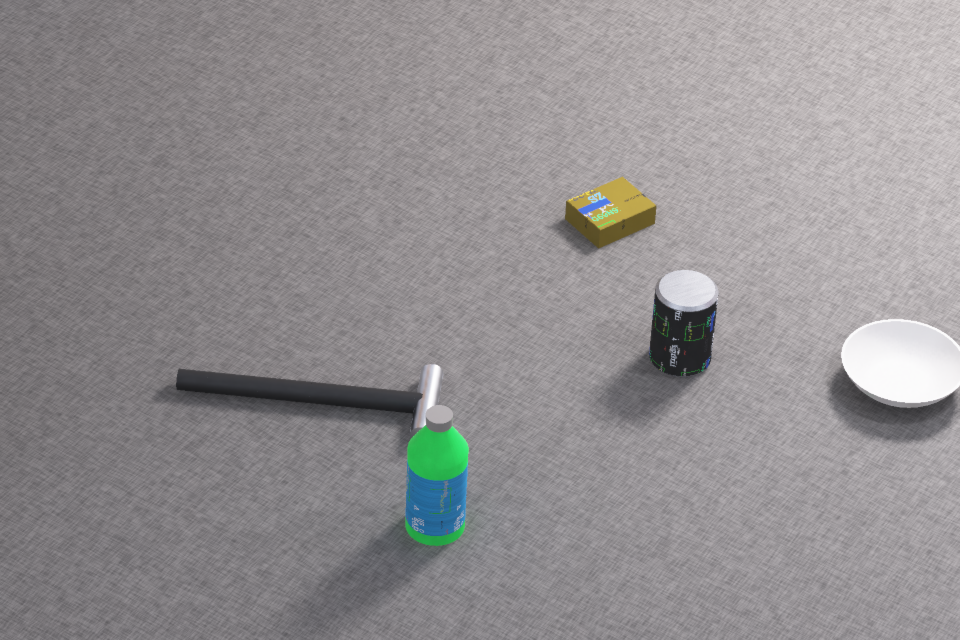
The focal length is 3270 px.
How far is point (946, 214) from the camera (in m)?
4.117
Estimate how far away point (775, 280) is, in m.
4.007
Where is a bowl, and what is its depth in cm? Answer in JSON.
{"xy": [902, 362], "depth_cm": 389.5}
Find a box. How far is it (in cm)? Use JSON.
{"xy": [610, 212], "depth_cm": 404.6}
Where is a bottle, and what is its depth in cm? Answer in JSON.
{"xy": [436, 480], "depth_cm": 357.3}
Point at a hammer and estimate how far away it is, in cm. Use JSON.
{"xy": [322, 391], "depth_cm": 379.0}
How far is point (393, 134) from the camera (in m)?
4.199
